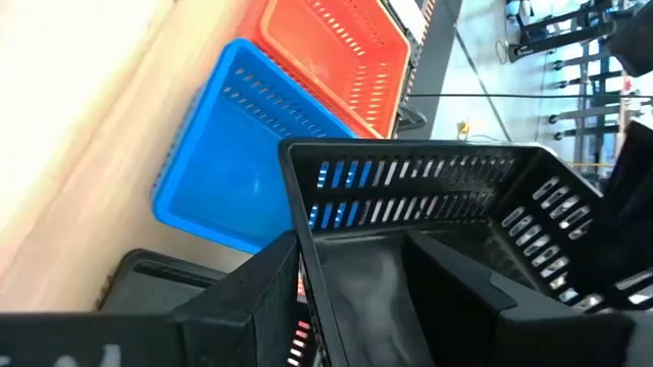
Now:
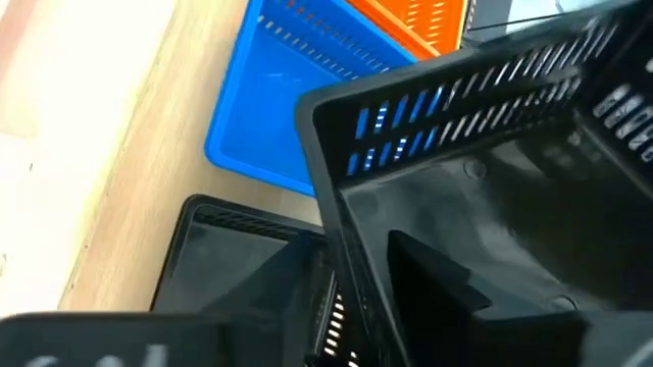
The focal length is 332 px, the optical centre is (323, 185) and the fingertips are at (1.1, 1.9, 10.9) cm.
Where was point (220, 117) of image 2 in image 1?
[174, 174]
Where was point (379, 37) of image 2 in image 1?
[324, 113]
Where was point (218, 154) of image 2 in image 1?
[166, 211]
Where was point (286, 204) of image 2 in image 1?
[228, 263]
